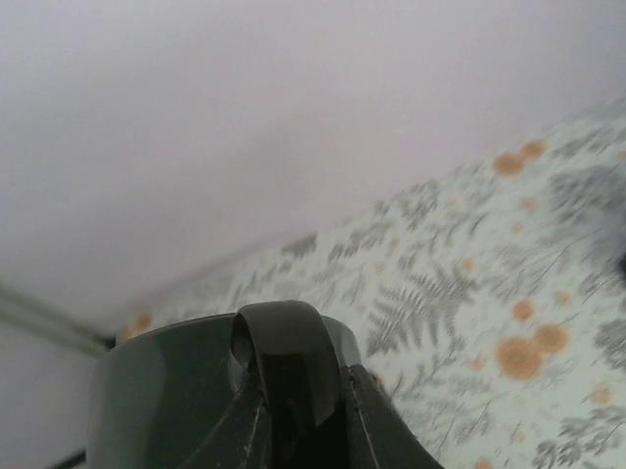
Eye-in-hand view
Of the spot at pixel x=529, y=154 and the spot at pixel x=266, y=109, the one farther from the camera is the spot at pixel x=529, y=154.
The spot at pixel x=312, y=44 has a depth from the camera of 39 cm.
Of the pair the spot at pixel x=339, y=387 and the spot at pixel x=23, y=213, the one farther out is the spot at pixel x=23, y=213.
The spot at pixel x=176, y=285 sits 61 cm from the camera.
Between the spot at pixel x=529, y=154 and the spot at pixel x=312, y=44, the distance is 36 cm.
A straight line from the spot at pixel x=176, y=285 to the spot at pixel x=23, y=213 would be 23 cm long.
Along the camera's viewing axis, the spot at pixel x=460, y=403 is 45 cm out.
The distance from the spot at pixel x=339, y=387 to the spot at pixel x=460, y=403 is 43 cm.
